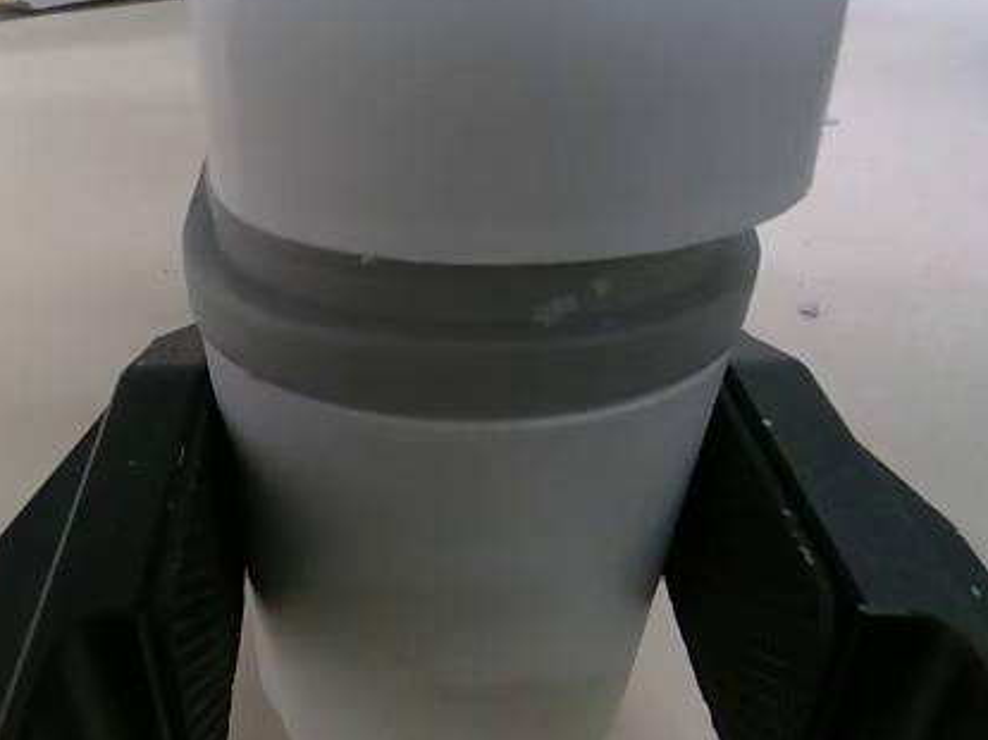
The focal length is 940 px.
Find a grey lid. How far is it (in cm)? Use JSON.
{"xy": [461, 342], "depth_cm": 6.0}
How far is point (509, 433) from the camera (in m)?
0.062
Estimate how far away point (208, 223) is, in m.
0.067
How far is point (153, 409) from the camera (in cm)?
7.2
